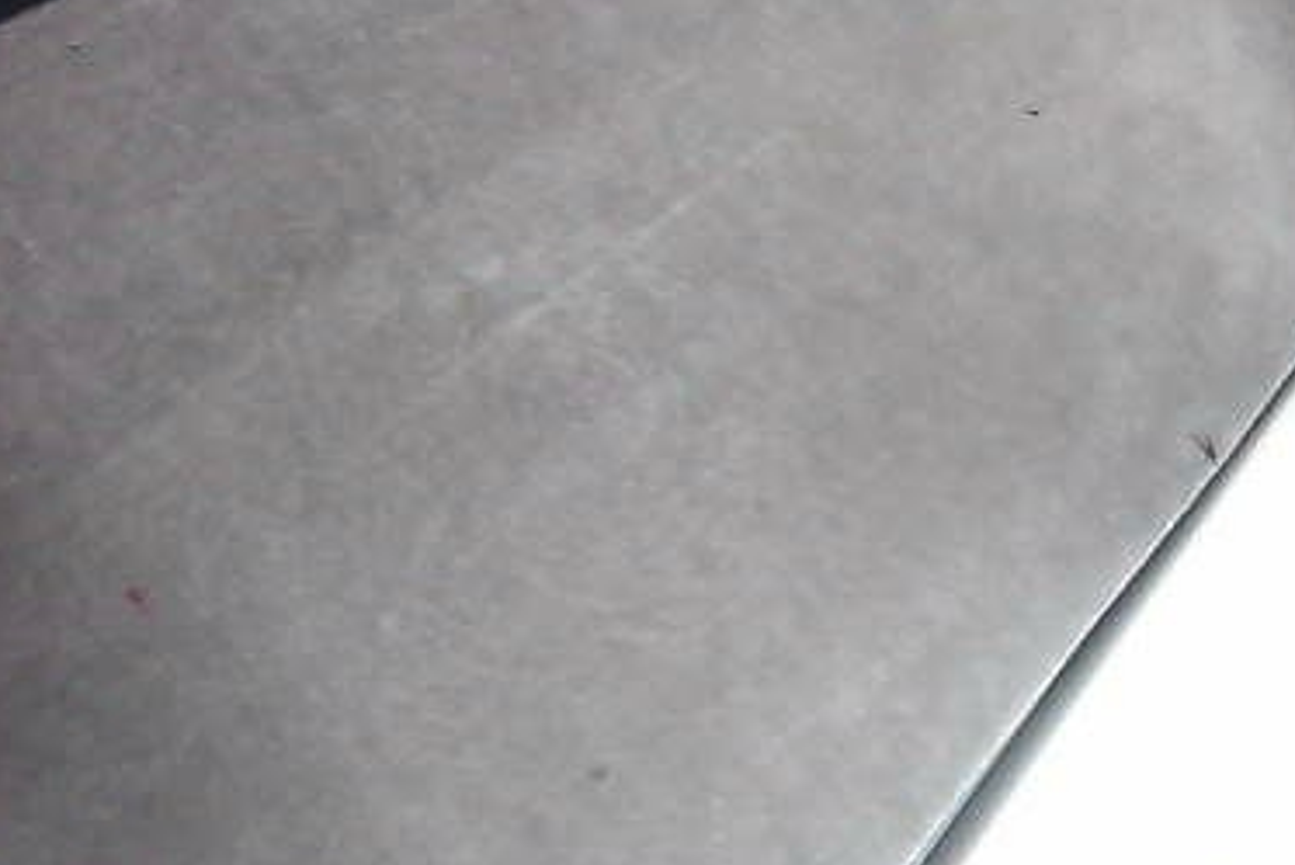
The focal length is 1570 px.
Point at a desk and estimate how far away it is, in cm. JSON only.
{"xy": [550, 363], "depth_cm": 34.3}
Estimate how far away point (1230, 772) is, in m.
0.40
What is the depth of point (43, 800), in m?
0.27
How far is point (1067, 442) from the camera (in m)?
0.41
